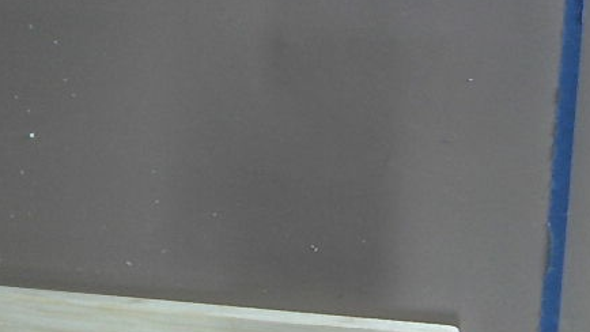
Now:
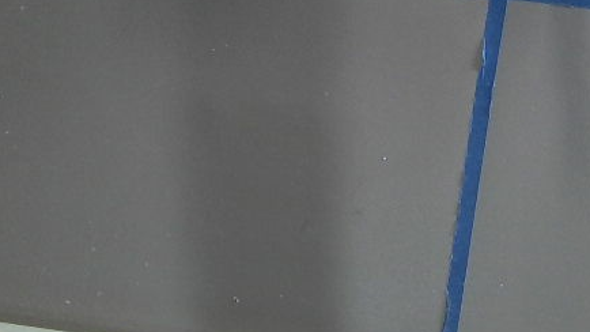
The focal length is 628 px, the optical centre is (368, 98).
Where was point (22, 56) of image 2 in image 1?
out of view
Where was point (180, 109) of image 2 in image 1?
[247, 41]
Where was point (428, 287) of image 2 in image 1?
[528, 221]
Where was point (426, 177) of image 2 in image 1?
[517, 97]
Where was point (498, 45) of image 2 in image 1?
out of view
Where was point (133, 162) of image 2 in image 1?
[199, 102]
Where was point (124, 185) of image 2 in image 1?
[189, 128]
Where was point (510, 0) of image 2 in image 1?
out of view
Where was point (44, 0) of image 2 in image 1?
out of view
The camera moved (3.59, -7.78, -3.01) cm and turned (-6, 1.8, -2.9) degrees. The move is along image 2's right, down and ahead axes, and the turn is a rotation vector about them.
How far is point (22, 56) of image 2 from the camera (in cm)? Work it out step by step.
Match in image 1: out of view, so can't triangulate
Estimated depth ≈ 37.4 cm
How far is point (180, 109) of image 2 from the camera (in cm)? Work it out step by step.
Match in image 1: (247, 41)
Lens distortion: small
With the camera's turn undone = (247, 41) rotated by (6, -1.8, 2.9) degrees = (229, -34)
Shift in y = -34 − 109 = -143 px
Pixels from centre = -34 − 98 = -132 px
Depth = (focal length × move down − pixels from centre × move ahead) ÷ shift = (628 × (-7.78) − (-132) × (-3.01)) ÷ (-143) = (-4885.84 − 397.32) ÷ (-143) = -5283.16 ÷ (-143) = 36.9 cm
